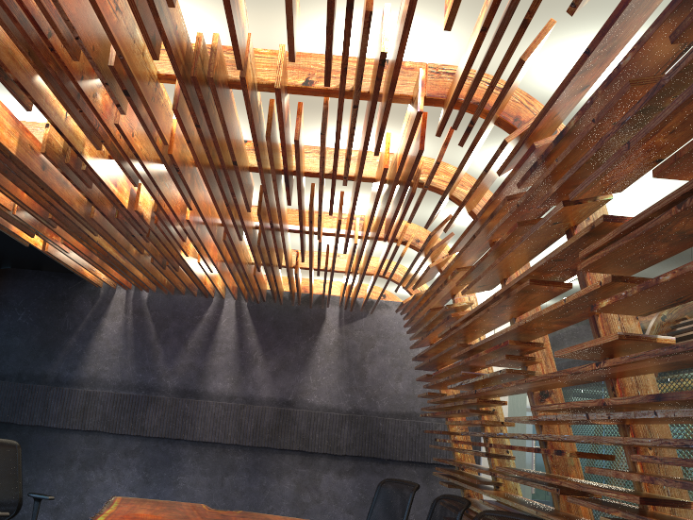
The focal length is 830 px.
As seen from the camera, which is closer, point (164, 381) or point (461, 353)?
point (461, 353)

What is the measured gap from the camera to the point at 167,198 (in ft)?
17.9

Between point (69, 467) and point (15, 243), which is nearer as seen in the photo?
point (15, 243)

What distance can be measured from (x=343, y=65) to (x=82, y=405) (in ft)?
24.8

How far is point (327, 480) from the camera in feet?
31.6

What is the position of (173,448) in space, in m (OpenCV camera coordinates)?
(-1.98, 2.13, 9.63)

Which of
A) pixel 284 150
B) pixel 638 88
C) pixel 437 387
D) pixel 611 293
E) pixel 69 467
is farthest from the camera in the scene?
pixel 69 467

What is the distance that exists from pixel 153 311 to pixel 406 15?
775 centimetres

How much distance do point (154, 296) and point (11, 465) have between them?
3072 mm

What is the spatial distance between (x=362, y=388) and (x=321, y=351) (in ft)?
2.10

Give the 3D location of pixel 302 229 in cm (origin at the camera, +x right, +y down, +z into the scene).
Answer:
(-32, -22, 596)

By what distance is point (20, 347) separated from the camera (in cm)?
977

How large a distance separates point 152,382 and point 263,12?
6.52m

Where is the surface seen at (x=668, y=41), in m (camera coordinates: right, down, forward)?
(0.93, -0.63, 2.38)

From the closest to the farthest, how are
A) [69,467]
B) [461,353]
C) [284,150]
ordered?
1. [284,150]
2. [461,353]
3. [69,467]

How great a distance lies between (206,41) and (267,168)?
847 millimetres

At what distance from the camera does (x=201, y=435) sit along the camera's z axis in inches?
380

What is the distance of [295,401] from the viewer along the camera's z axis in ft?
32.1

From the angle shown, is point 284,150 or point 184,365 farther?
point 184,365

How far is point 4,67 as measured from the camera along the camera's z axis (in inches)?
135

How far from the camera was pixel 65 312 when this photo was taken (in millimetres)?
9865

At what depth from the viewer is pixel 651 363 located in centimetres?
292

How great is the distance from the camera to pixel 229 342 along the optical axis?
32.4ft
